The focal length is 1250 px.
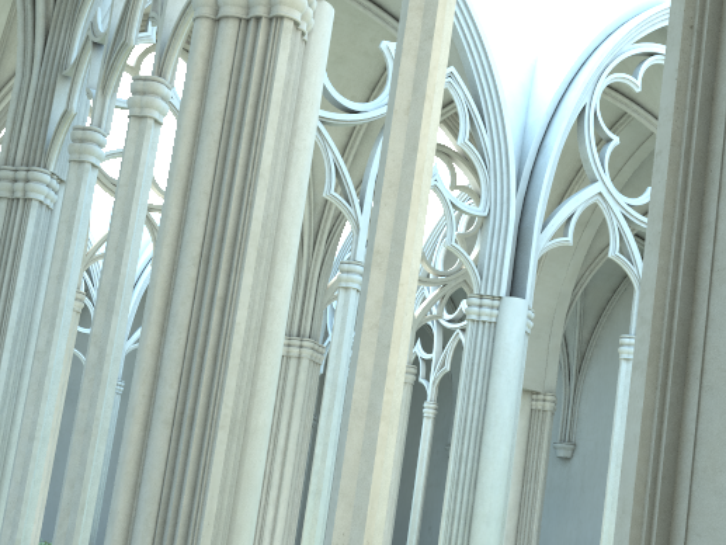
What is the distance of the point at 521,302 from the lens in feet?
38.9

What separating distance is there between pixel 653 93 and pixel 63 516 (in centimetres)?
990

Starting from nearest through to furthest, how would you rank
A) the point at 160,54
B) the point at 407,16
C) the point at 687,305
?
the point at 687,305, the point at 407,16, the point at 160,54

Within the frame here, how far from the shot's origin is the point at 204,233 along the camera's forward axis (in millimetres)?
5637

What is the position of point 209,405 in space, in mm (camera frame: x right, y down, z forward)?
(-662, 576, 5406)

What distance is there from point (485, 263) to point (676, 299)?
9.49m

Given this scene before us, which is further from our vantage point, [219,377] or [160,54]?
[160,54]

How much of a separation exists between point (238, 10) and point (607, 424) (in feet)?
59.5

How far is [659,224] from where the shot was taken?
101 inches

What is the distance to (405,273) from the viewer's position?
4236 millimetres

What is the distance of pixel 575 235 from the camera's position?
17643mm

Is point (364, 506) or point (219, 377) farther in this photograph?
point (219, 377)

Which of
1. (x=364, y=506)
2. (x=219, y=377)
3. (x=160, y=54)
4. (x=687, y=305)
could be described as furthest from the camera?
(x=160, y=54)

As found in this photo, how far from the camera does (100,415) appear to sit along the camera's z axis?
7060 millimetres

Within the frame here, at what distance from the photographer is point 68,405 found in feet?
89.7

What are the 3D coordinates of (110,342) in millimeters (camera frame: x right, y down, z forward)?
(-1434, 398, 7144)

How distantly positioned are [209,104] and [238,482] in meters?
1.72

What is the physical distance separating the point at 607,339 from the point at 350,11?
10.7 meters

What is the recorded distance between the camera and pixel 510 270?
12.3 meters

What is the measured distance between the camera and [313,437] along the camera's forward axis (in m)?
30.0

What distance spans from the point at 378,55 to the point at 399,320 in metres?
11.6

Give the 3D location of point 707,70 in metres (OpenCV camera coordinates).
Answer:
(0.72, -0.42, 2.62)

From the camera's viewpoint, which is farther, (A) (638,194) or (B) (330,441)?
(A) (638,194)
